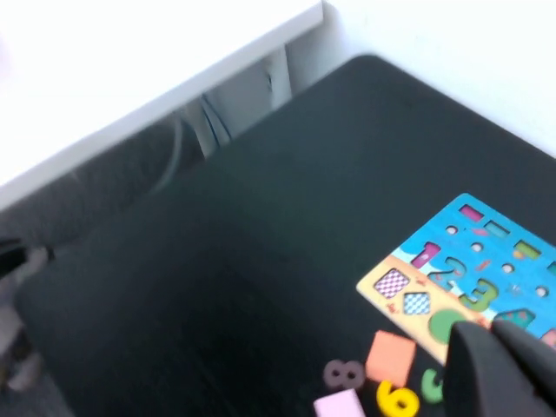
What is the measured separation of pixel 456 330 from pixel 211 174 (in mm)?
597

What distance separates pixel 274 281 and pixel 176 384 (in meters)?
0.146

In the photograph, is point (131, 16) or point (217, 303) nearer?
point (217, 303)

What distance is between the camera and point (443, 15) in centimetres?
65.8

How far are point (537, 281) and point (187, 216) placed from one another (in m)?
0.396

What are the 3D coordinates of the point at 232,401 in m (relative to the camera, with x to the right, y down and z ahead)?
(-0.037, 0.180, 0.507)

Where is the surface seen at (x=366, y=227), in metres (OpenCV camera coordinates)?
(0.109, 0.015, 0.603)

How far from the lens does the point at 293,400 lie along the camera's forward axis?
1.636 ft

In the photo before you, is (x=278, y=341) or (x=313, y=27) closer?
(x=278, y=341)

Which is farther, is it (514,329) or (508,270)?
(508,270)

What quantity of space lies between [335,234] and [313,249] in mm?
32

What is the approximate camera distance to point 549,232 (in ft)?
1.857

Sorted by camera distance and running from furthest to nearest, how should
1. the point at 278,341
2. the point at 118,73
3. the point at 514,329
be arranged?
the point at 118,73 → the point at 278,341 → the point at 514,329

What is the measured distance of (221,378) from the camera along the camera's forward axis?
0.522m

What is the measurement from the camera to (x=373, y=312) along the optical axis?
0.538 m

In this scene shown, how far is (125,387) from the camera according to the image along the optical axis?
0.532m

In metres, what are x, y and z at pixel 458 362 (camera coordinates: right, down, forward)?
(0.038, 0.030, 0.107)

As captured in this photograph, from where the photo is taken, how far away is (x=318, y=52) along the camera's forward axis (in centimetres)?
90.1

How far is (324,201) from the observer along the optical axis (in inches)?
24.98

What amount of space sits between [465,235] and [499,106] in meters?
0.202

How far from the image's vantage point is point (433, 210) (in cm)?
60.2

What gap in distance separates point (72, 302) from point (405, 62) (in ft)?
1.802

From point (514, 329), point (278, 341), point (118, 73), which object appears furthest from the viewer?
point (118, 73)
